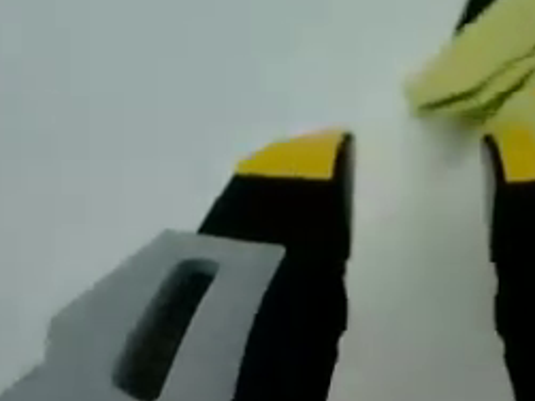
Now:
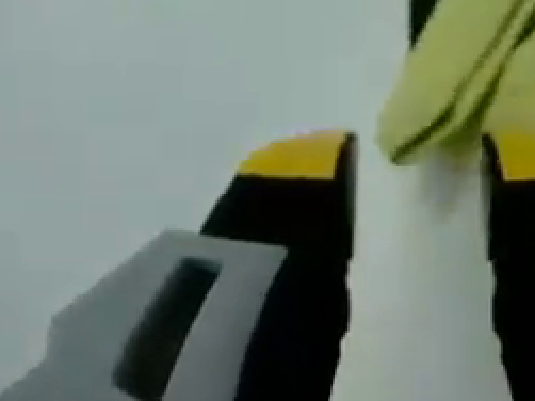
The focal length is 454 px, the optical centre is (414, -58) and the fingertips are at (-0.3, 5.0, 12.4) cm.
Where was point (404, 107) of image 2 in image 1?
[436, 77]
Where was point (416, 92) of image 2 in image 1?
[451, 67]
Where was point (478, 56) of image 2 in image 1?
[514, 57]
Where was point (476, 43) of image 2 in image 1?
[516, 46]
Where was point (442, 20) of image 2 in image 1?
[493, 17]
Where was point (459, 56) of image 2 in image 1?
[499, 51]
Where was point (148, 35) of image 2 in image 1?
out of view
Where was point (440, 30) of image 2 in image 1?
[489, 25]
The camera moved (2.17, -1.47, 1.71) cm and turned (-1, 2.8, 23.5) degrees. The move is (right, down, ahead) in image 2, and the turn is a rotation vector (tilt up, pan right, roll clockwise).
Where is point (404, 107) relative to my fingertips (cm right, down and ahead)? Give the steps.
Match in image 1: (436, 77)
Lens distortion: small
Corrected for the turn = (436, 77) rotated by (1, -2.8, -23.5) degrees = (464, 53)
Disparity in x = 464 - 404 = 60 px
Pixels from centre = 464 - 414 = 50 px
Depth = (focal length * move right - pixels from centre * move ahead) / disparity = (454 * 2.17 - 50 * 1.71) / 60 = (985.18 - 85.5) / 60 = 899.68 / 60 = 15.0 cm
Right of the camera: about -0.3 cm
Down from the camera: about 5.7 cm
From the fingertips = (right, down, depth) - fingertips = (-0.3, 5.7, 15.0) - (-0.3, 5.0, 12.4) = (0.0, 0.7, 2.6) cm
Would closing now pinch that exact spot? no
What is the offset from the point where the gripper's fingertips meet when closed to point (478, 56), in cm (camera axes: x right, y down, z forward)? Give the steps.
Match in image 1: (514, 57)
Lens distortion: small
Corrected for the turn = (514, 57) rotated by (1, -2.8, -23.5) degrees = (527, 3)
Disparity in y = 3 - 56 = -53 px
Pixels from centre = 3 - (-58) = 61 px
Depth = (focal length * move down - pixels from centre * move ahead) / disparity = (454 * (-1.47) - 61 * 1.71) / (-53) = (-667.38 - 104.31) / (-53) = -771.69 / (-53) = 14.6 cm
Right of the camera: about 2.1 cm
Down from the camera: about 3.8 cm
From the fingertips = (right, down, depth) - fingertips = (2.1, 3.8, 14.6) - (-0.3, 5.0, 12.4) = (2.4, -1.2, 2.2) cm
Would closing now pinch that exact spot? no
